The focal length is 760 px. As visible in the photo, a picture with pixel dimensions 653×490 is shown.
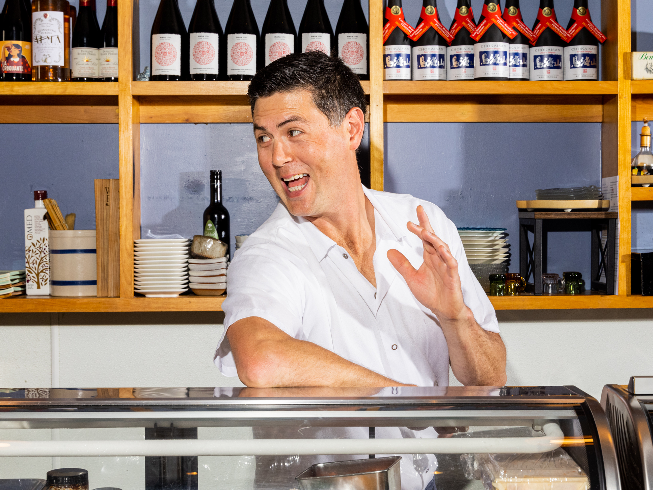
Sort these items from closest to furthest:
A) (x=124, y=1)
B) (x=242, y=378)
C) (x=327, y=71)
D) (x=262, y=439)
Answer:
1. (x=262, y=439)
2. (x=242, y=378)
3. (x=327, y=71)
4. (x=124, y=1)

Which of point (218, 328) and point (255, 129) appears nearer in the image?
point (255, 129)

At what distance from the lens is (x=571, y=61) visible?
6.78ft

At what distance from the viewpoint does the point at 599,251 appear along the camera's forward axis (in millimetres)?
2140

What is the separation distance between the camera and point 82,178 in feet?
7.55

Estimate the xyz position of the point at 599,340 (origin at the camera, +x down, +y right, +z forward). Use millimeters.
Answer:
(284, 814, 2274)

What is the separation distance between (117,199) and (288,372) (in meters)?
1.05

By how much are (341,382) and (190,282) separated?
95cm

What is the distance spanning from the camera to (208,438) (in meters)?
0.90

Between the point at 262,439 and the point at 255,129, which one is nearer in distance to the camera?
the point at 262,439

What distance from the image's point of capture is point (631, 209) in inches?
87.7

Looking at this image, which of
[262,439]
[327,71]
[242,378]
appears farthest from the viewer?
[327,71]

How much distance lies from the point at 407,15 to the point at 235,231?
830 mm

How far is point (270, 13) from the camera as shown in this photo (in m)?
2.22

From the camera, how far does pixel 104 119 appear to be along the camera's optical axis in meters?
2.28

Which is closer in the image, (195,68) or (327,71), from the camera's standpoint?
(327,71)

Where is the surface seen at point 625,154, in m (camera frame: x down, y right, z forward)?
(-0.25, 0.81, 2.04)

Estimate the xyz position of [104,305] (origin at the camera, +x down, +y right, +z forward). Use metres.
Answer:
(0.16, -0.59, 2.04)

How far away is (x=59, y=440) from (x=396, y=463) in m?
0.40

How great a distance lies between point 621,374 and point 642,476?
1.47m

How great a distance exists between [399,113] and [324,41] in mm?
353

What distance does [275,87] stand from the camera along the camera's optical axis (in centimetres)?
151

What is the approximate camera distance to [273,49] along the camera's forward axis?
2048mm
